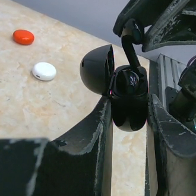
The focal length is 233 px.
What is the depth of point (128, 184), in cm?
37.5
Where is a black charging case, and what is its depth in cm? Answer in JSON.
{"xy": [130, 97], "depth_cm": 12.1}
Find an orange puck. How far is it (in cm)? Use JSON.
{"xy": [23, 37], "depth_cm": 55.7}
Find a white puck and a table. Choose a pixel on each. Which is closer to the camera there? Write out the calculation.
White puck: at (44, 70), depth ≈ 48.6 cm
Table: at (8, 86), depth ≈ 43.5 cm
Comparison: 43.5 < 48.6
Answer: table
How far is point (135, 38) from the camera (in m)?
0.128
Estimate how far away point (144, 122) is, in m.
0.131
